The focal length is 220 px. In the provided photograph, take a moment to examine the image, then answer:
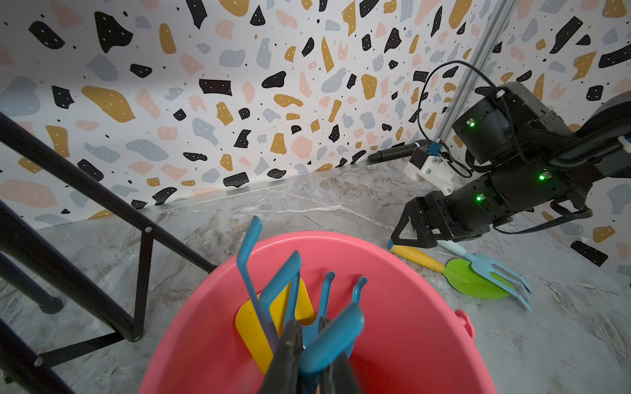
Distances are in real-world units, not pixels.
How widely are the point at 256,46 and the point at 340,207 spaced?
1.066 feet

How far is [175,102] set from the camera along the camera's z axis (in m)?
0.376

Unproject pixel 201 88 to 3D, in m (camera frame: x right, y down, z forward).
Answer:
(-0.190, -0.189, 0.380)

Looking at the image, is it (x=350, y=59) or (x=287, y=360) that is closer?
(x=287, y=360)

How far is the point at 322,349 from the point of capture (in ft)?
0.227

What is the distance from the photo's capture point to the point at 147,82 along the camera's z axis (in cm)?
34.5

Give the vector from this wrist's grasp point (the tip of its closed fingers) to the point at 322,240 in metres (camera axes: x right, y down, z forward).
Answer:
(0.010, -0.019, 0.111)

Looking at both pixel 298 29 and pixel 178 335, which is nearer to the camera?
pixel 178 335

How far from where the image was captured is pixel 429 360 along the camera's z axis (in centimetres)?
17.4

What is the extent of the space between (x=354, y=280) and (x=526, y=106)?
0.761 ft

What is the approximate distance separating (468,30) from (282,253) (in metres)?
0.695

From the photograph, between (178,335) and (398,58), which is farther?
(398,58)

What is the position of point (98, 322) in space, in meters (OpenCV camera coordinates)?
(-0.289, 0.148, 0.299)

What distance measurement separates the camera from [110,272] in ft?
1.134

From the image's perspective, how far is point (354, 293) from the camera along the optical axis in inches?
8.55

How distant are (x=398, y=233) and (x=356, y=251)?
0.571 ft

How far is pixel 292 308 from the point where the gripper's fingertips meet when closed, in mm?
127

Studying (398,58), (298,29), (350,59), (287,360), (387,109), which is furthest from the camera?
(387,109)

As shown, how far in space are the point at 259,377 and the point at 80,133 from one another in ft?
1.408

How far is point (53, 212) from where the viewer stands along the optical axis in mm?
383

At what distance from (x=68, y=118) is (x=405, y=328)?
0.517 meters

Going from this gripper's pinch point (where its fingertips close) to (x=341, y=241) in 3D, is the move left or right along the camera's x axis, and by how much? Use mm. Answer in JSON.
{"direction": "right", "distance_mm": 27}

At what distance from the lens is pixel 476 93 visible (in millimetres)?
620

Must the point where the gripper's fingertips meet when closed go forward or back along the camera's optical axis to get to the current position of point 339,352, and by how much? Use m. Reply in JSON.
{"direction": "back", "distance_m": 0.025}

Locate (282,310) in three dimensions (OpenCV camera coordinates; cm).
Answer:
(-2.8, 9.4, 21.2)

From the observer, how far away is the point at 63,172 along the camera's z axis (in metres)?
0.160

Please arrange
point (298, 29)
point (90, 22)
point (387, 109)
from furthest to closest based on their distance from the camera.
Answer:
point (387, 109) → point (298, 29) → point (90, 22)
